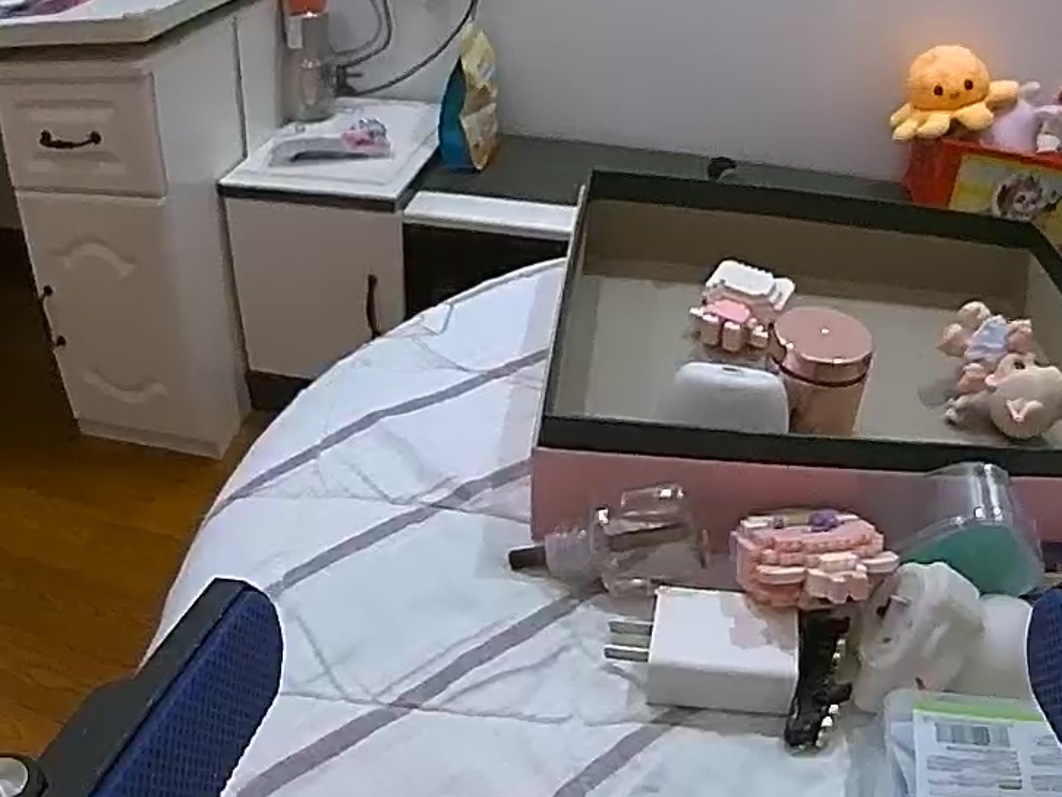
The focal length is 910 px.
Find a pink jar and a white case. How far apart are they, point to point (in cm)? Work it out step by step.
Pink jar: pixel (822, 365), depth ≈ 36.6 cm
White case: pixel (727, 397), depth ≈ 33.9 cm
Offset across the image ≈ 4.3 cm
Depth offset = 36.6 - 33.9 = 2.7 cm
Total distance = sqrt(offset across the image^2 + depth offset^2) = sqrt(4.3^2 + 2.7^2) = 5.1 cm
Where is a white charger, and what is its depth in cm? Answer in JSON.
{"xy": [711, 648], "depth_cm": 27.7}
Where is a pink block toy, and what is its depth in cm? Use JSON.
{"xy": [806, 557], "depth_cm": 28.4}
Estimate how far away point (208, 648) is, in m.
0.09
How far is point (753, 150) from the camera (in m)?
1.56
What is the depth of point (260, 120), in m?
1.34
